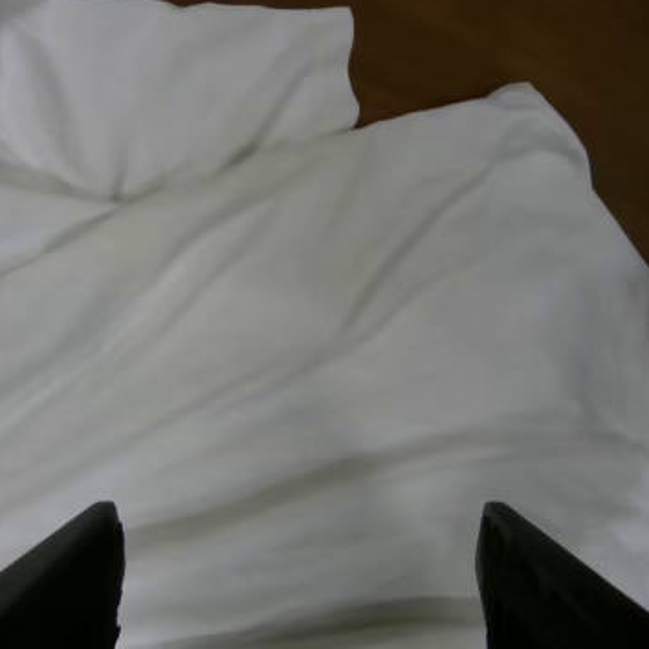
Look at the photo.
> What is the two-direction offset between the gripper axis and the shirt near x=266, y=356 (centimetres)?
2.0 cm to the left; 7.8 cm down
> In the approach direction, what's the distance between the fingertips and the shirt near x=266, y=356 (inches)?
~7.6 in
